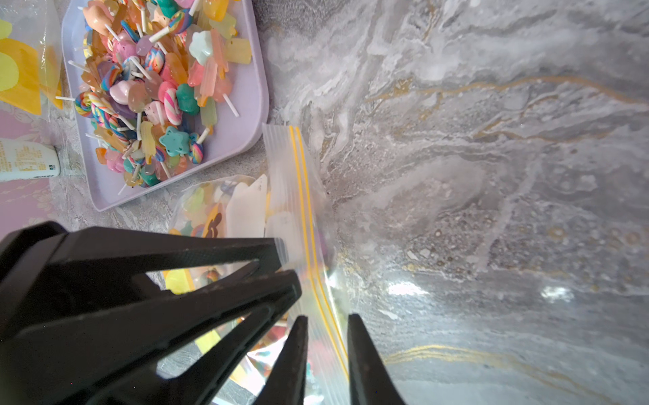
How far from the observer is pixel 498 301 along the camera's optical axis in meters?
0.110

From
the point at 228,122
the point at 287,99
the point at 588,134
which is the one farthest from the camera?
the point at 228,122

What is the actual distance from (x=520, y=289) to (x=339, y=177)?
105mm

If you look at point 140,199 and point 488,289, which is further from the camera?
point 140,199

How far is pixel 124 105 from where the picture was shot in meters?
0.207

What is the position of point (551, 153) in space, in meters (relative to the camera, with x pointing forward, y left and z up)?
(0.095, -0.095, 0.018)

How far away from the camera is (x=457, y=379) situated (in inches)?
4.84

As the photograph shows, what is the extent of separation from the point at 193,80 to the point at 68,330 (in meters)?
0.177

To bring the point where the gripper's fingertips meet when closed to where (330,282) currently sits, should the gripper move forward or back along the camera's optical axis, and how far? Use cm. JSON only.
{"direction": "forward", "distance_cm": 6.3}

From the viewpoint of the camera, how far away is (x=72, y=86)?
1.145 feet

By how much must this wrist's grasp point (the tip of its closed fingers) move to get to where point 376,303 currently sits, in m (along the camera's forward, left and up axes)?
(0.047, -0.032, -0.011)

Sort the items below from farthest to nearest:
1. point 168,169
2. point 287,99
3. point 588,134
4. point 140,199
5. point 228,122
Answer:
point 140,199, point 168,169, point 228,122, point 287,99, point 588,134

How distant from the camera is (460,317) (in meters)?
0.119

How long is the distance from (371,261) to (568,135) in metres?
0.104

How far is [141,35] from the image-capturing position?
0.226 m

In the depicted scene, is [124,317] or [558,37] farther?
[558,37]

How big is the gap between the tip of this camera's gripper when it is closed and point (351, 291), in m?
0.059

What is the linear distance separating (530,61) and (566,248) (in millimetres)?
75

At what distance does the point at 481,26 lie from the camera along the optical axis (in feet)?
0.337

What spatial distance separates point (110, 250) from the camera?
0.085m

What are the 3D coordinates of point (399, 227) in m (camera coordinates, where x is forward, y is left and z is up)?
(0.130, -0.043, -0.015)

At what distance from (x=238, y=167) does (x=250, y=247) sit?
0.355 ft

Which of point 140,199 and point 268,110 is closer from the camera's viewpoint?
point 268,110

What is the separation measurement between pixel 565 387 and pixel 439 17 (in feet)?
0.553

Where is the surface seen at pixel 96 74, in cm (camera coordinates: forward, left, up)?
(19.8, 19.9, 10.1)

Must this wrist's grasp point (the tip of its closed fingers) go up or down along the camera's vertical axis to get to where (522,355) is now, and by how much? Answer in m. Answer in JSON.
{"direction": "down", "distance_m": 0.019}

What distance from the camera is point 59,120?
443 millimetres
